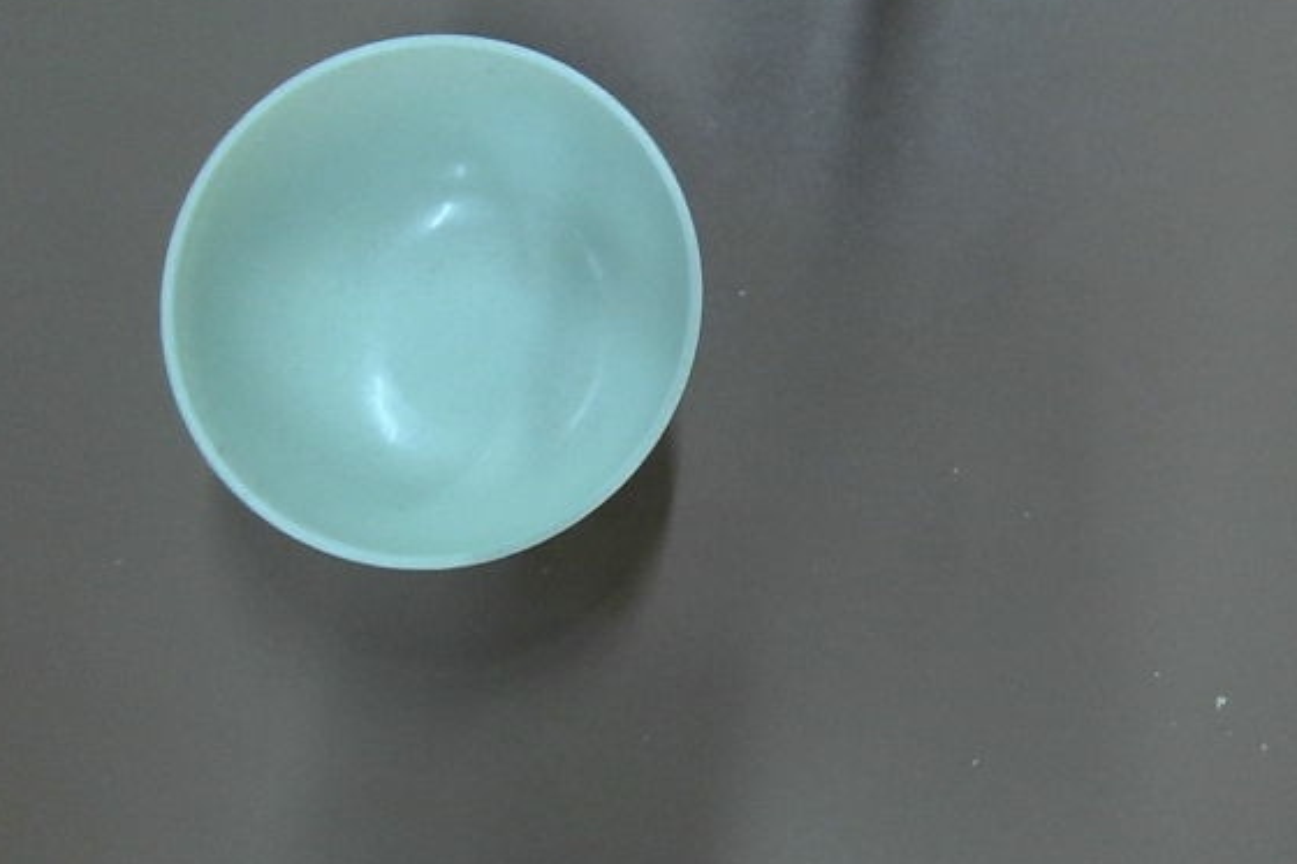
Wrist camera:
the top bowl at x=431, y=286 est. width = 13.6 centimetres
